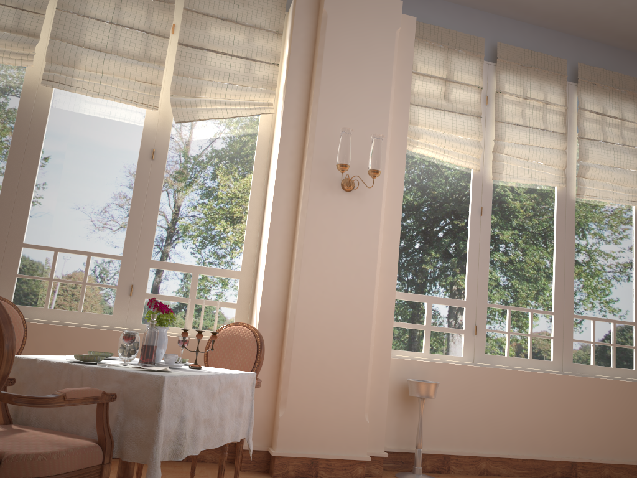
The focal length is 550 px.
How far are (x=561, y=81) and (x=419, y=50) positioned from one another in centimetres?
140

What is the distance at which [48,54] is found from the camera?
3730mm

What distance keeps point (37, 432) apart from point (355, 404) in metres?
2.09

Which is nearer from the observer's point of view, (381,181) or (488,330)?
(381,181)

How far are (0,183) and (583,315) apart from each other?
4674mm

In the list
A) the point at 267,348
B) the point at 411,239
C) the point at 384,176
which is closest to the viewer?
the point at 267,348

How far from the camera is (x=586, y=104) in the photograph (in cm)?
506

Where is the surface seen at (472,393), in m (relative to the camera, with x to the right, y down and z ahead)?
(1.18, 1.13, 4.23)

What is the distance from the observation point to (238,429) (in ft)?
8.33

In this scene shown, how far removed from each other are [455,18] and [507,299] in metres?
2.56

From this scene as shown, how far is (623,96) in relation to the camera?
519cm

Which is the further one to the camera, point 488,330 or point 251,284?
point 488,330

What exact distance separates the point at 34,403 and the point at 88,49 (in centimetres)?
293

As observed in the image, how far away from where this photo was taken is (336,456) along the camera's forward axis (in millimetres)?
3523

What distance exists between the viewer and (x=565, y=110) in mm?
4985

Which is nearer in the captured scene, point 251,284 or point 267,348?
point 267,348

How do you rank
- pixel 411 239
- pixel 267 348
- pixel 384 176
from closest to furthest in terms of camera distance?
pixel 267 348, pixel 384 176, pixel 411 239

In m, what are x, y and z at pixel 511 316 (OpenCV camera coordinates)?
(1.60, 0.59, 4.59)

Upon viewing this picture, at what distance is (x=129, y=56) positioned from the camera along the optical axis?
12.7 ft

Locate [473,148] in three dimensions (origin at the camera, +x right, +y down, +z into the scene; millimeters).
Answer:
(1294, -814, 4617)

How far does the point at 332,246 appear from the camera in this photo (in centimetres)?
374

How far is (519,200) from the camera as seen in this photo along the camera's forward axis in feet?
15.7

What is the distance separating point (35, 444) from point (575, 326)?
4295 millimetres
